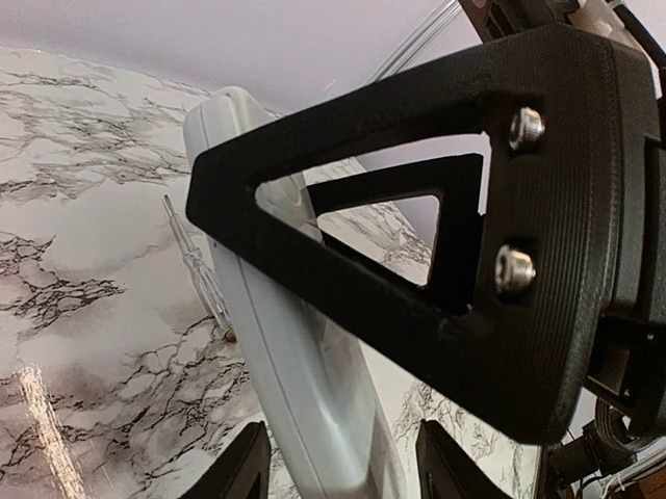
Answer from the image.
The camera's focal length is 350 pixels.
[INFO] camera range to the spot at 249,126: 7 centimeters
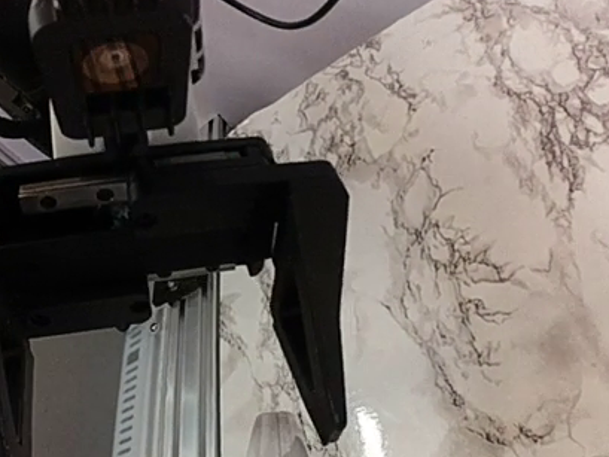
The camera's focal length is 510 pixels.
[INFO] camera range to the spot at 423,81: 47 centimeters
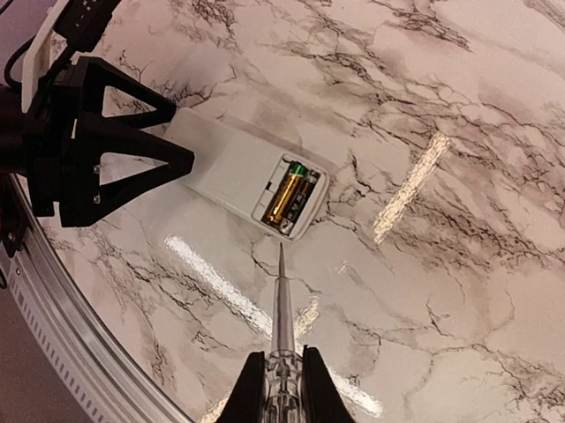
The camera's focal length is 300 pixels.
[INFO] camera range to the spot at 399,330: 18 centimeters
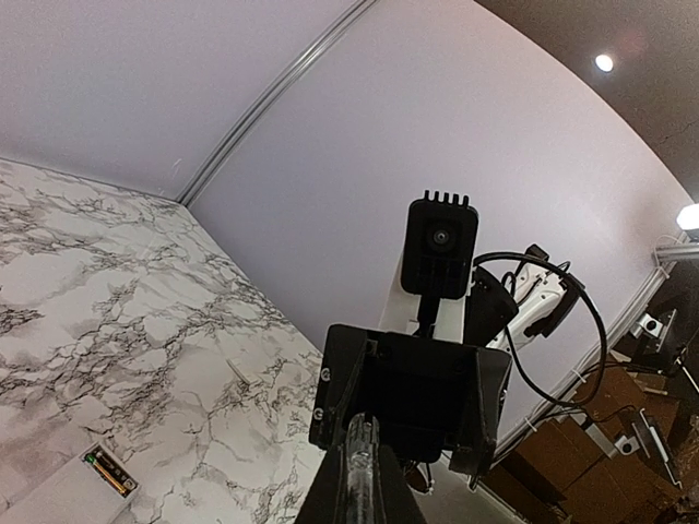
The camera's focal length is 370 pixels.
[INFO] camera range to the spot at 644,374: 180 centimeters
